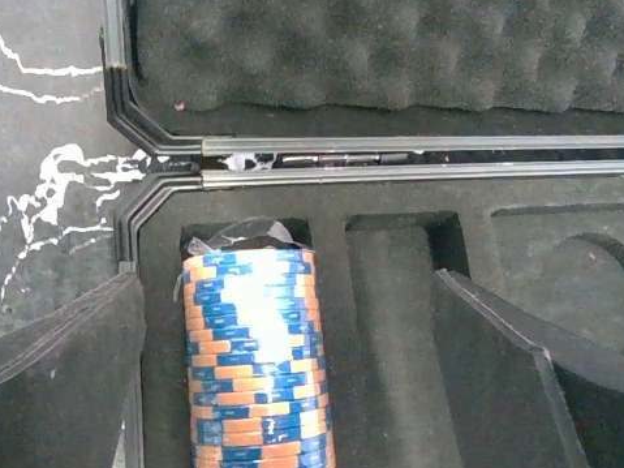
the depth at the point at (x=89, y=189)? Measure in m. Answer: Close to 0.21 metres.
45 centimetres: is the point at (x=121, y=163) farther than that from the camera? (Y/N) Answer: N.
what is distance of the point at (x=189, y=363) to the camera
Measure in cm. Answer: I'd say 16 centimetres.
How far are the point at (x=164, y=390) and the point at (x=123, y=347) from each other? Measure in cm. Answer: Close to 3 centimetres.
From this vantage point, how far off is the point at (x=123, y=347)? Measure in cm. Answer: I'd estimate 13 centimetres.
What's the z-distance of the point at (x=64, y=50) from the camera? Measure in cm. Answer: Roughly 22 centimetres.
